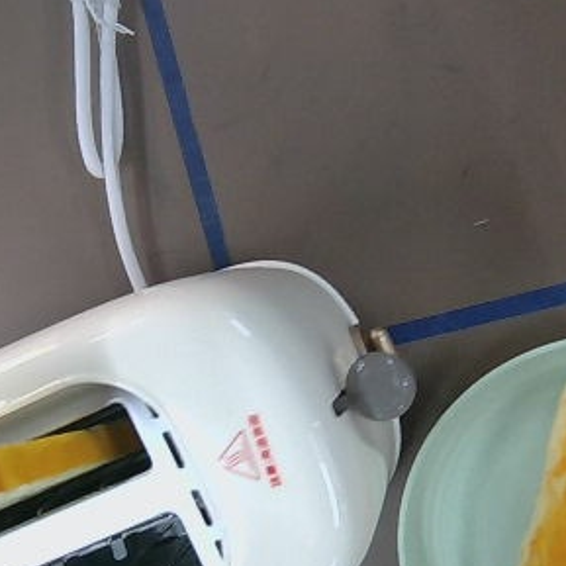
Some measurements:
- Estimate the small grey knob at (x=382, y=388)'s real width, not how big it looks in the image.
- Approximately 2.5 cm.
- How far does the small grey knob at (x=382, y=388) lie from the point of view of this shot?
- Approximately 31.2 cm.
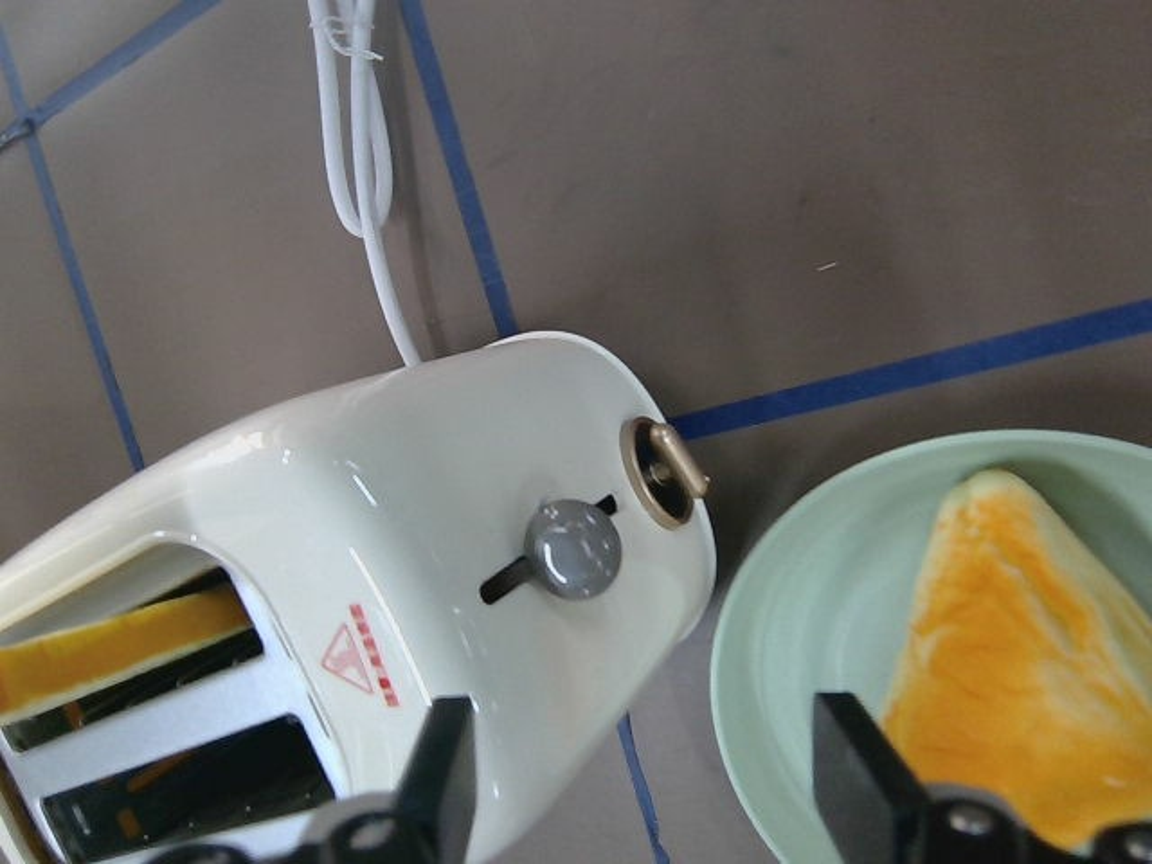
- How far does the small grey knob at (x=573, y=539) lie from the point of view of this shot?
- Approximately 19.2 cm.
